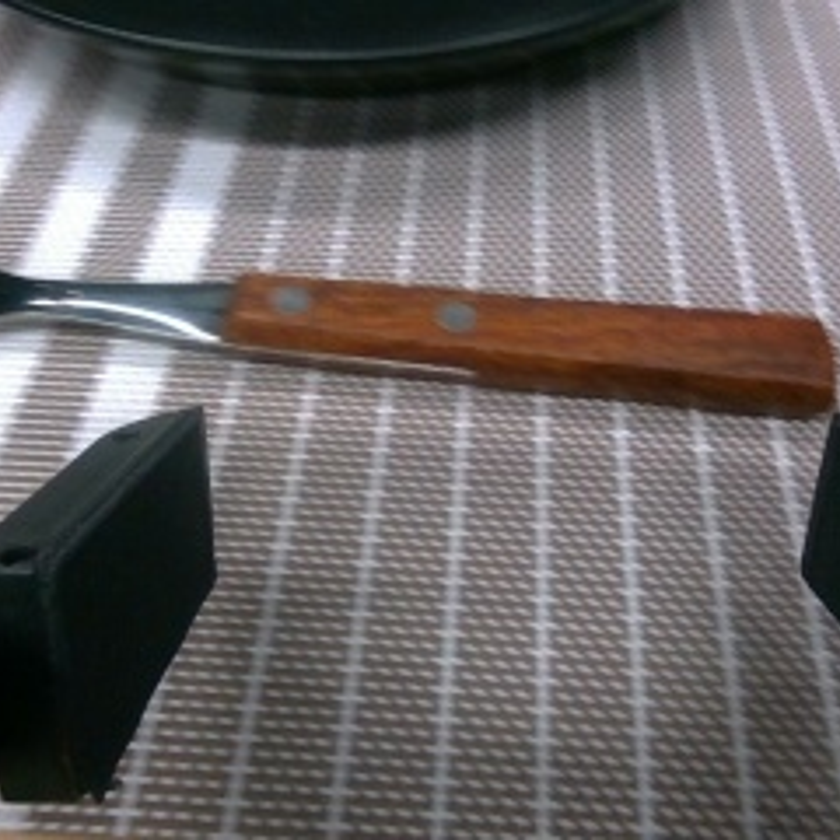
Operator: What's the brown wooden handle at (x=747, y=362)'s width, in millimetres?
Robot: 15 millimetres wide.
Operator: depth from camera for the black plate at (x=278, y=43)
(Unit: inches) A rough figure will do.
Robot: Roughly 5 inches from the viewpoint.
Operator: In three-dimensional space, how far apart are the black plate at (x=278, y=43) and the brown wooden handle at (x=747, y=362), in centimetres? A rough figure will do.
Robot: Close to 10 centimetres.
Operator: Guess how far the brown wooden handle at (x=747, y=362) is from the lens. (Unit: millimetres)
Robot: 122 millimetres.
